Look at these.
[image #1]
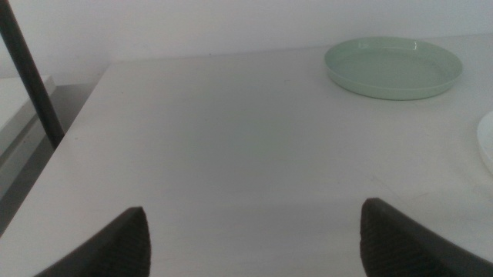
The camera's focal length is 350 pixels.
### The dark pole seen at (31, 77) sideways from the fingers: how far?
left by 0.231 meters

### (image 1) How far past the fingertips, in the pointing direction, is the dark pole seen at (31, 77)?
approx. 0.271 meters

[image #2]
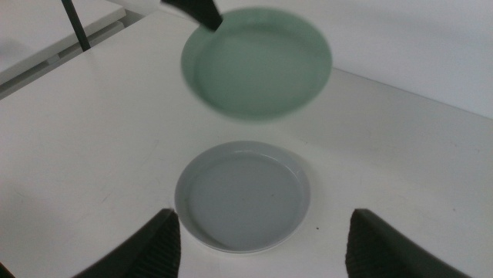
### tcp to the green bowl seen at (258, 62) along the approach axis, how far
approx. 0.333 meters

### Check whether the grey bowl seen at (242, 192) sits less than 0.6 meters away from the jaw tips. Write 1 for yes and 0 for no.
1

